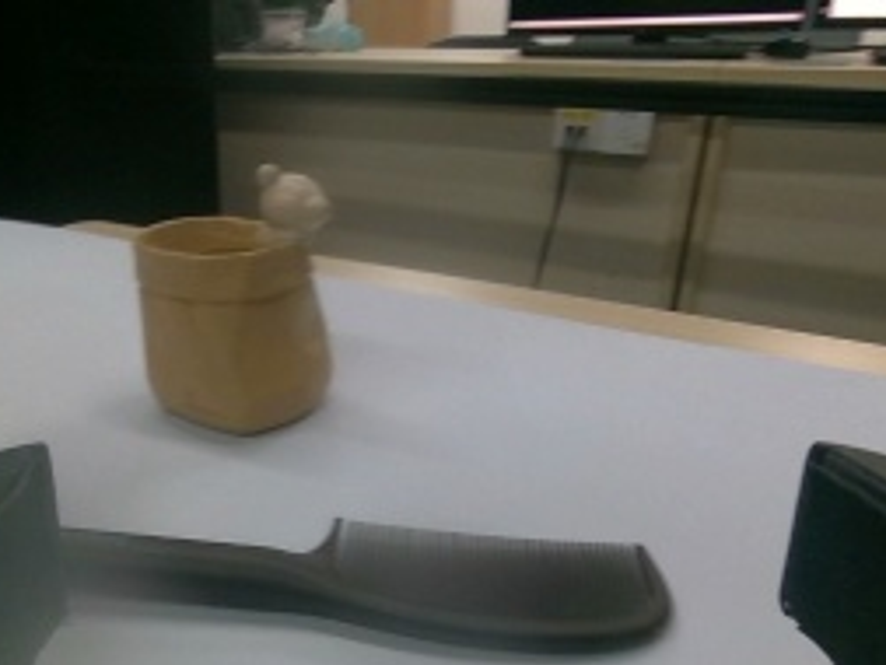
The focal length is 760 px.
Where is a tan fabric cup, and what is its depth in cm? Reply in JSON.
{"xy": [232, 316], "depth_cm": 30.4}
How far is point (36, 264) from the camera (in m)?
0.556
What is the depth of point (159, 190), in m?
1.359
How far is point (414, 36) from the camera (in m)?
2.641
